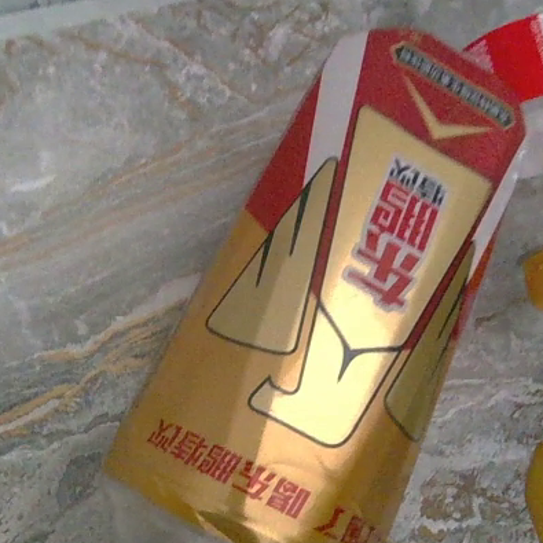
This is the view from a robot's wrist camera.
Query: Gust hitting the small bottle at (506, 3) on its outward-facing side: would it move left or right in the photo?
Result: left
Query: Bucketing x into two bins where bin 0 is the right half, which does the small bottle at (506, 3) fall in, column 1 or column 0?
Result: column 0
